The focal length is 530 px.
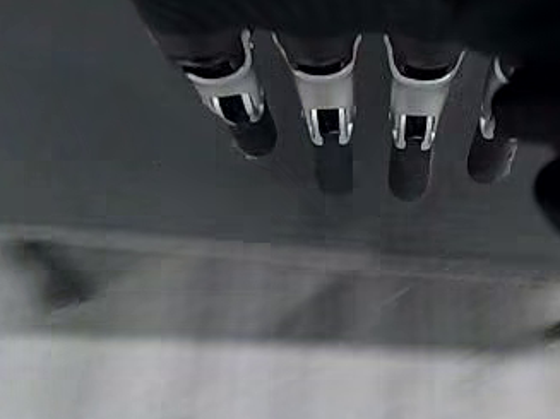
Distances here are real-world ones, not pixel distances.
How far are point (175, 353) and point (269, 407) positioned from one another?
13.3cm

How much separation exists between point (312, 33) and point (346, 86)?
6.4 centimetres

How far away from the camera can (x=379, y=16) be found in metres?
0.075

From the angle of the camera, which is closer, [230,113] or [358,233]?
[230,113]

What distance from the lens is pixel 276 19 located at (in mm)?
84

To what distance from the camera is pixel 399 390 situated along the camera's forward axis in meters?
0.659

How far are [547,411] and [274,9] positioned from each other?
2.414ft

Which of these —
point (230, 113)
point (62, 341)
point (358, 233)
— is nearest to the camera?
point (230, 113)

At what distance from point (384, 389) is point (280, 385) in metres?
0.133

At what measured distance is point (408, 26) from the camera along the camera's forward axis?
0.075 m

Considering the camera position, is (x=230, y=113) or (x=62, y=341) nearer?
(x=230, y=113)

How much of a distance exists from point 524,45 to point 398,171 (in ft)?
0.384

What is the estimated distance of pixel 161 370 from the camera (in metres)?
0.664

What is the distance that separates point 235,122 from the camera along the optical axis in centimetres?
15.5

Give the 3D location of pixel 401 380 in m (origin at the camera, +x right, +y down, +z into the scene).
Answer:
(0.155, 0.223, 0.667)

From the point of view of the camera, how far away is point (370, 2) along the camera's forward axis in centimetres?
7.2

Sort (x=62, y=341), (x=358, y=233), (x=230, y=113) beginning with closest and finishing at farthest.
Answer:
(x=230, y=113) → (x=358, y=233) → (x=62, y=341)

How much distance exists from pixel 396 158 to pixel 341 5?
9.6 centimetres

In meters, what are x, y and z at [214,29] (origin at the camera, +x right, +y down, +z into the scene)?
(-0.009, -0.028, 0.092)

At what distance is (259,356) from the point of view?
2.223ft

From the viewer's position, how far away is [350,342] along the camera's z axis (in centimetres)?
69.3

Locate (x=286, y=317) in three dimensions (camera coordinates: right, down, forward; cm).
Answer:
(0.8, 14.2, 71.0)
